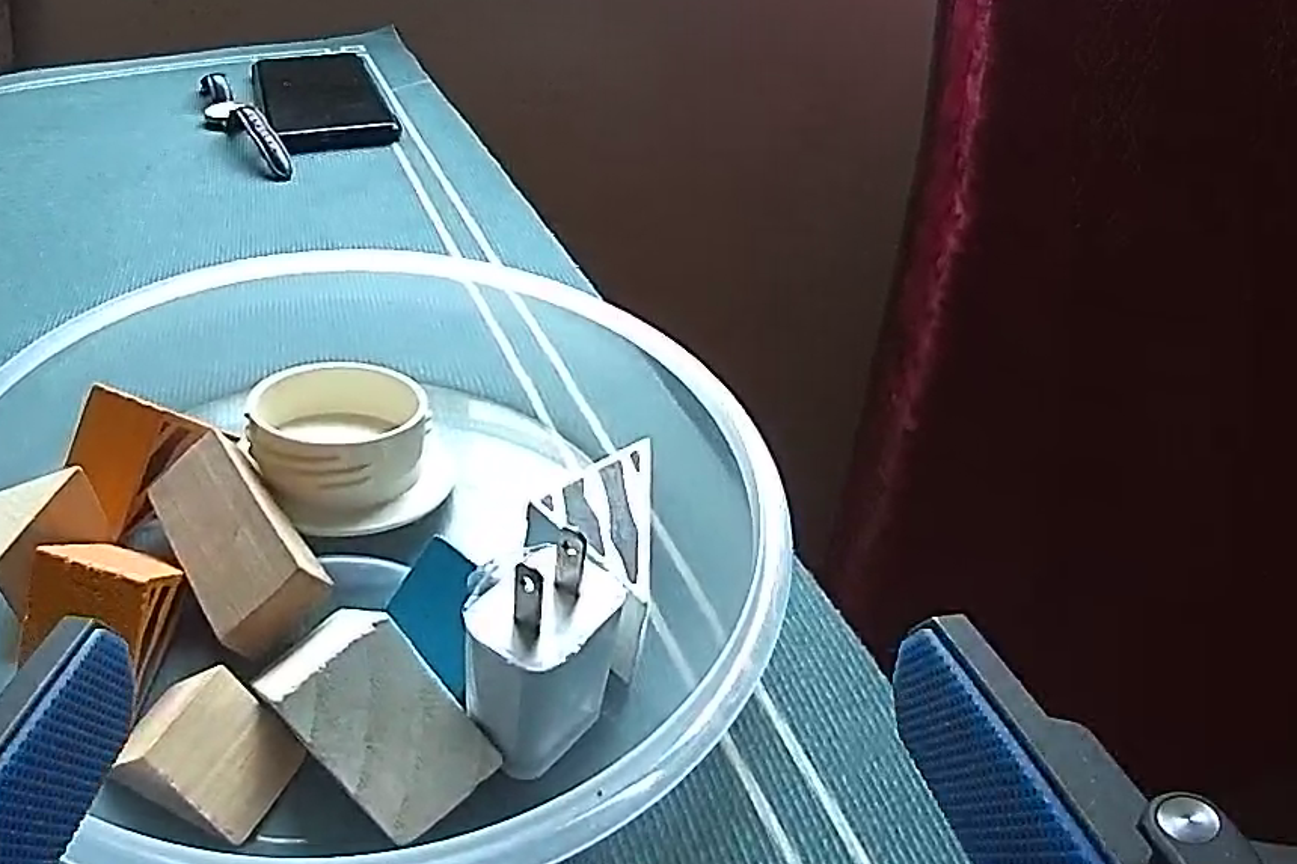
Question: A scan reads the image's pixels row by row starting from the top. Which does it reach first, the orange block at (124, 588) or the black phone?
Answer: the black phone

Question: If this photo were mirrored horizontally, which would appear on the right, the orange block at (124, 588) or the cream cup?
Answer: the orange block

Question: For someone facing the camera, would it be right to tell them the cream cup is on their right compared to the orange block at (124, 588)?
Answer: no

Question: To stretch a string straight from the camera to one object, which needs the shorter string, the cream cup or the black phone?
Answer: the cream cup

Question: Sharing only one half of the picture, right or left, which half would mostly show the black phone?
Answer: left

